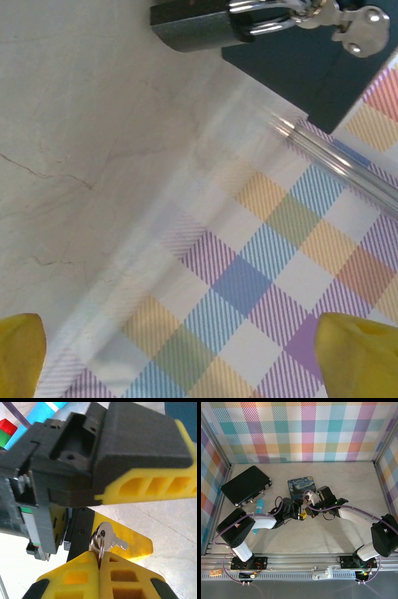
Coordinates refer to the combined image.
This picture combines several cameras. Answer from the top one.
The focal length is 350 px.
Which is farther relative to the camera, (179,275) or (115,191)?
(179,275)

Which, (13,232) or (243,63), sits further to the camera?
(243,63)

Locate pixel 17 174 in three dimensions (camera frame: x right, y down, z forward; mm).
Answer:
(-65, -9, 118)

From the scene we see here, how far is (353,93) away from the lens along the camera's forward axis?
140 millimetres

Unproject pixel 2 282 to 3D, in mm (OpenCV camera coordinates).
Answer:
(-94, 40, 157)

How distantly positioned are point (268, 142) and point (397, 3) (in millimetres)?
481

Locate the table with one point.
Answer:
(31, 120)

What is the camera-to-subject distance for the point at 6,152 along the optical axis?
0.350 ft

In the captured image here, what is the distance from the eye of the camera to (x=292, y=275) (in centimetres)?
70.1

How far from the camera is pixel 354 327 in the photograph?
3.17 inches

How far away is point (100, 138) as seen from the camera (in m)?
0.15

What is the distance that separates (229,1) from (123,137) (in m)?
0.08

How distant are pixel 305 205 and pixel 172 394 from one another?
0.46 m

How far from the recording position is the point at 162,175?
0.815 feet

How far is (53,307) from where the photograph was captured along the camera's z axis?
24.0 centimetres

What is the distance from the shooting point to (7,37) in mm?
82

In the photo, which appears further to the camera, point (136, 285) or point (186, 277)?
point (186, 277)

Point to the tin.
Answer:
(312,59)

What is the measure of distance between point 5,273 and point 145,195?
0.11 m
